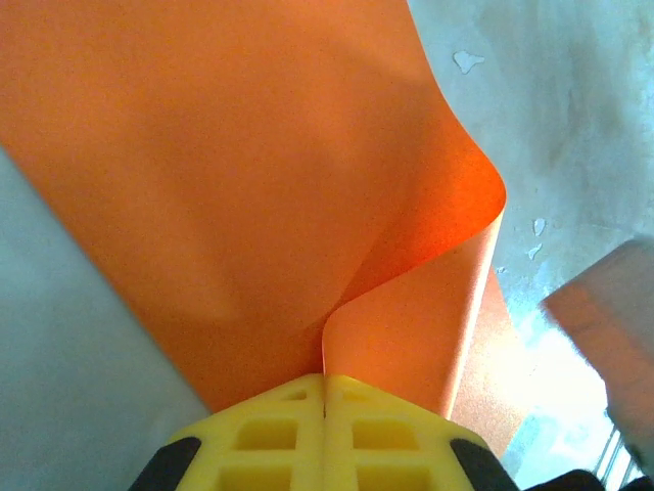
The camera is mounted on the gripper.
What is the range offset of the spot at <532, 98> behind the sheet located at <204, 184> in mm? No need to be exact. Write numbers in words.
seventy-three millimetres
How far is the spot at <302, 49> from me, looking through this camera in mm? No need to be exact. Write numbers in words.
eighty-eight millimetres
Compared with the spot at <344, 161>, is the spot at <161, 118> closer to the camera? Yes or no?
yes
